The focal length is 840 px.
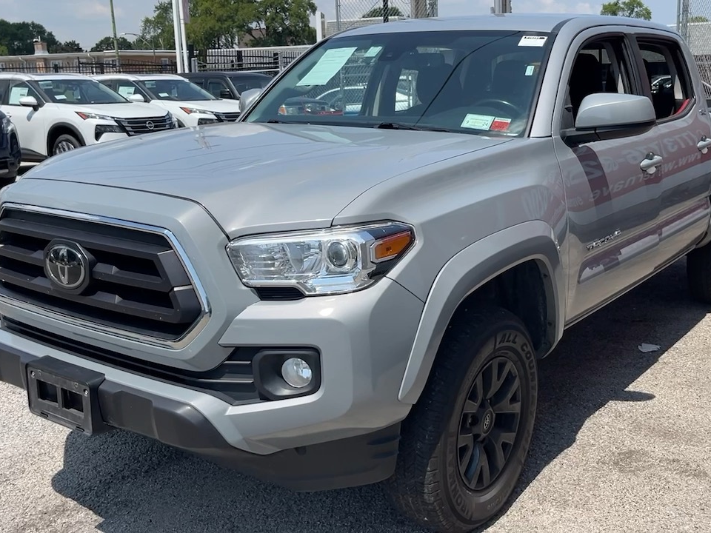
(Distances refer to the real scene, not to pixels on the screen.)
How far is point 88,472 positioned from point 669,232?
3085 mm

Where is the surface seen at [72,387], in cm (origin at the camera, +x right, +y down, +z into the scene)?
(-89, 38, 269)

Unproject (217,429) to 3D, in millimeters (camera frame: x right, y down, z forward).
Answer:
(-398, 471, 2442)

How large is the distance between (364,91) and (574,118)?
1027mm

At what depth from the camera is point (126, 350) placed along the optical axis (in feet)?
8.72

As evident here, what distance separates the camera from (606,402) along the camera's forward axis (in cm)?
421

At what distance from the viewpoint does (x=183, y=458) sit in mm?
3686

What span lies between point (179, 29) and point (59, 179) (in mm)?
20739

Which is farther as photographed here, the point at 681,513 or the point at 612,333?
the point at 612,333

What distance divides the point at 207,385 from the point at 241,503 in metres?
0.98

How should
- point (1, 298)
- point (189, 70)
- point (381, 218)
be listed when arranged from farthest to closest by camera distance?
1. point (189, 70)
2. point (1, 298)
3. point (381, 218)

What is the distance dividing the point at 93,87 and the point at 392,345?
12.4 meters

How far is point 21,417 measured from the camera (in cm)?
415

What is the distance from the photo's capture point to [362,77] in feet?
13.9

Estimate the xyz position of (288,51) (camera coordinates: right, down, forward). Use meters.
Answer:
(-2.41, -7.77, 30.44)

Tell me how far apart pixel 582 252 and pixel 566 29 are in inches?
43.1

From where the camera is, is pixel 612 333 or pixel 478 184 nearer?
pixel 478 184

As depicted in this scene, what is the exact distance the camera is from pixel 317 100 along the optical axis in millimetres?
4220

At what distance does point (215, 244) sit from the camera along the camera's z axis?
2.46 metres

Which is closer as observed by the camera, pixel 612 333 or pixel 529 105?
pixel 529 105

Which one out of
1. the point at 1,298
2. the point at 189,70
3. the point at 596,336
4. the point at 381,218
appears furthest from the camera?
the point at 189,70

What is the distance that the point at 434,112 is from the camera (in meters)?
3.75

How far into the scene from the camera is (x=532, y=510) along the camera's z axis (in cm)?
319
